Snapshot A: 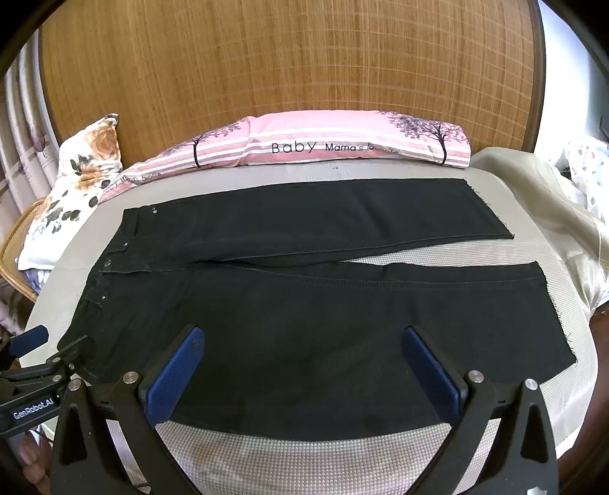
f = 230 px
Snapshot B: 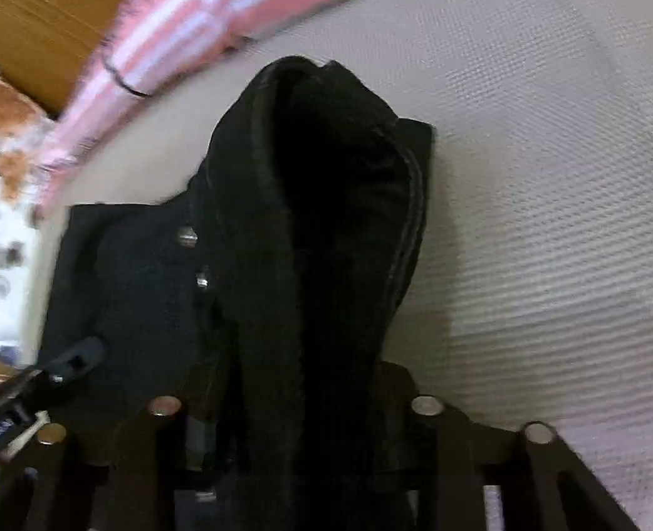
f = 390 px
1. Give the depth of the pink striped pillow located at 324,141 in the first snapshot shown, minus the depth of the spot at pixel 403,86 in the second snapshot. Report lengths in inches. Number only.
11
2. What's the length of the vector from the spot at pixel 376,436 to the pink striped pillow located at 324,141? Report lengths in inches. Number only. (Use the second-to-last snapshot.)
20
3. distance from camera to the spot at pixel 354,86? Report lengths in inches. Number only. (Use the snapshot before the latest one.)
19
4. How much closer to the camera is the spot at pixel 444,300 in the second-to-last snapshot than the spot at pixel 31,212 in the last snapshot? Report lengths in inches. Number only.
12
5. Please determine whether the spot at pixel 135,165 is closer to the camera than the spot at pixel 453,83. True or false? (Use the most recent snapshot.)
False.
